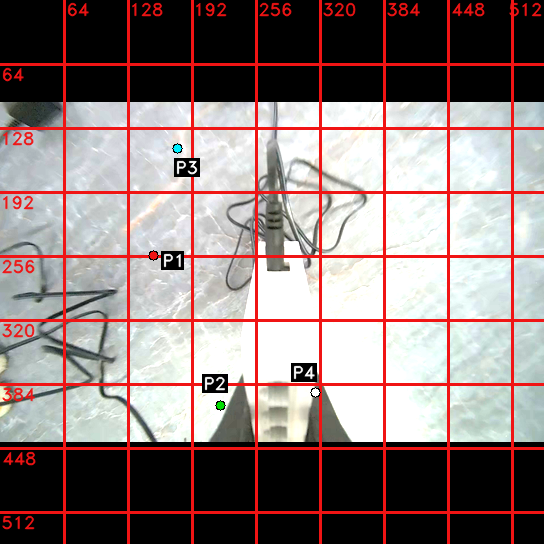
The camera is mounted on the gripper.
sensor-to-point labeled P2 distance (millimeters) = 172
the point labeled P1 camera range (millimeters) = 185
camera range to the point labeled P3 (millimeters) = 186
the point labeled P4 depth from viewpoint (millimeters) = 73
